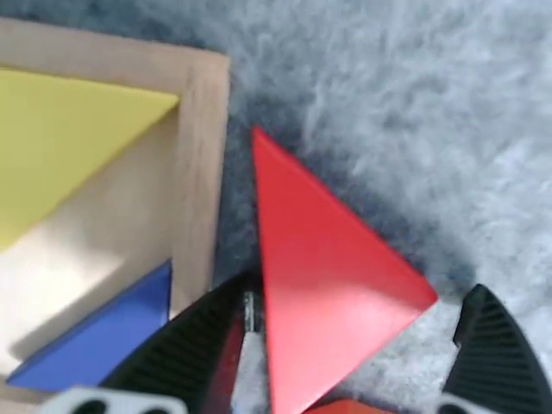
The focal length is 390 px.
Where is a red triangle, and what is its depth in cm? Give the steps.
Position in the image: (328, 260)
Edge pixels: (262, 271), (406, 261)
Size in the image = √((406 - 262)² + (271 - 261)²) = 144 px
Physical size ≈ 3.9 cm
Distance from the camera = focal length · physical size / size in the image = 390 · 3.9 / 144 = 10.6 cm
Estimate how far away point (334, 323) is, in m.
0.108
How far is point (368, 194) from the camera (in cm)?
10.6
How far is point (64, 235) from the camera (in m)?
0.110
